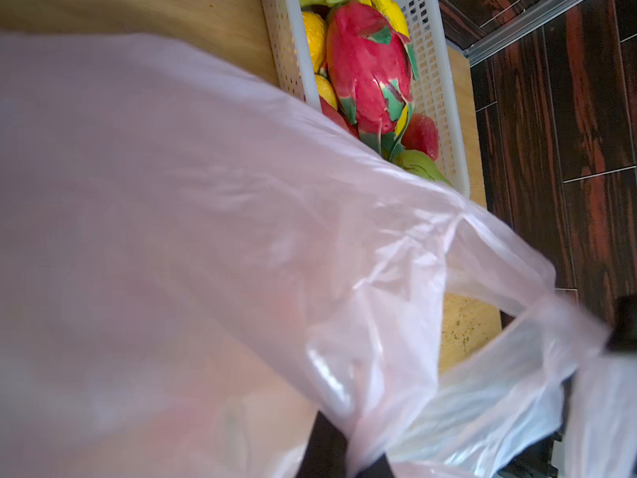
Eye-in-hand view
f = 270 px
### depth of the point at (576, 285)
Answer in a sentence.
From where the picture was taken, the point at (576, 285) is about 21.3 inches away.

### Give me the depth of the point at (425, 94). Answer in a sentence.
The camera is separated from the point at (425, 94) by 15.7 inches.

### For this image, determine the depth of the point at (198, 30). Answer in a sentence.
Along the camera's viewing axis, the point at (198, 30) is 11.5 inches out.

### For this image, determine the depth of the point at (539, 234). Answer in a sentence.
From the lens, the point at (539, 234) is about 23.3 inches away.

